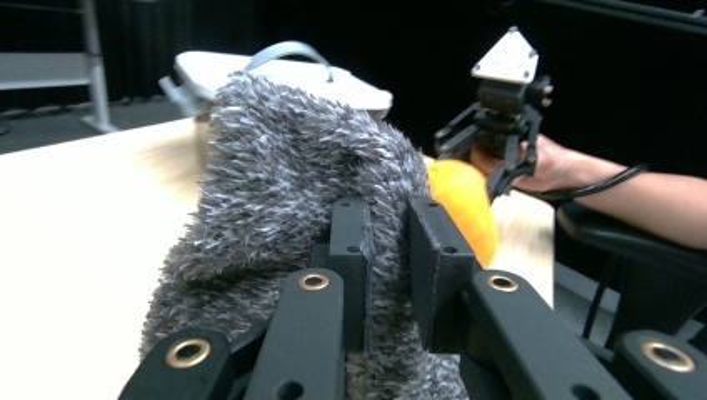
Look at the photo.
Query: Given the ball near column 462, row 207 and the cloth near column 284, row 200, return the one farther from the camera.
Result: the ball
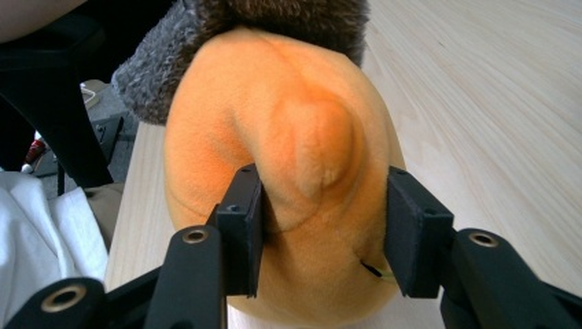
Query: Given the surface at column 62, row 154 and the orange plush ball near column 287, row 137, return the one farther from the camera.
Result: the surface at column 62, row 154
